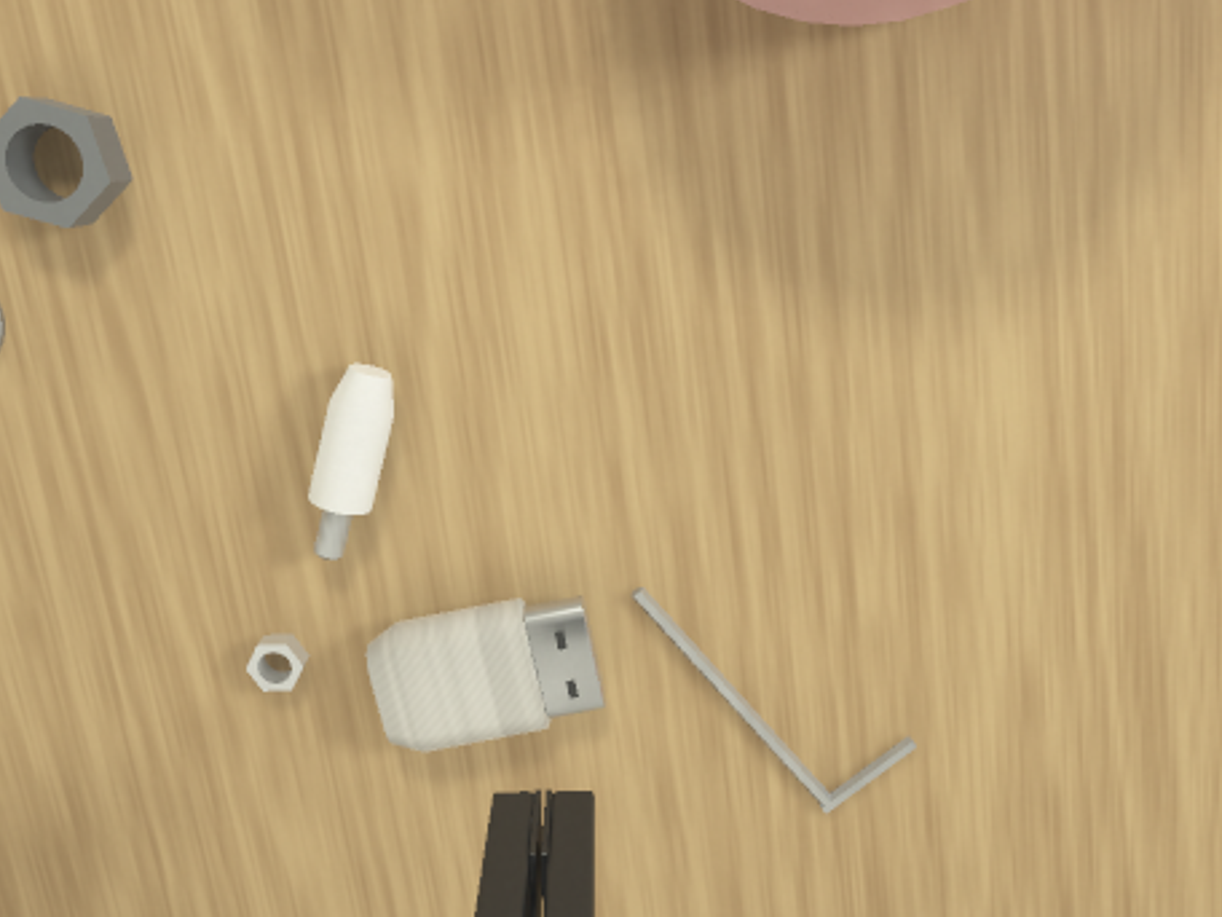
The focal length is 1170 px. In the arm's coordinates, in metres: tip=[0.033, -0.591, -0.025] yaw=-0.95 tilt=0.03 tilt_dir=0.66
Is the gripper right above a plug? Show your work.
Plug: pixel (483, 671)
Going straight down, the gripper lands at: (557, 680)
Error right in the picture ~ -0.013 m
Error up in the picture ~ 0.003 m
Picture right, in the arm's axes = (cos(yaw), sin(yaw)) = (cos(-0.95), sin(-0.95)) = (0.582, -0.813)
Picture up, in the arm's axes = (-sin(yaw), cos(yaw)) = (0.813, 0.582)
Move = error right * picture right + error up * picture up = -0.013 * (0.582, -0.813) + 0.003 * (0.813, 0.582) = (-0.005, 0.012) m
New position = tip + move = (0.033, -0.591) + (-0.005, 0.012) = (0.028, -0.579) m
Length of the move = sqrt((-0.005)**2 + 0.012**2) = 0.013 m
Lined up (within 0.02 m)? 0.013 < 0.02, so yes
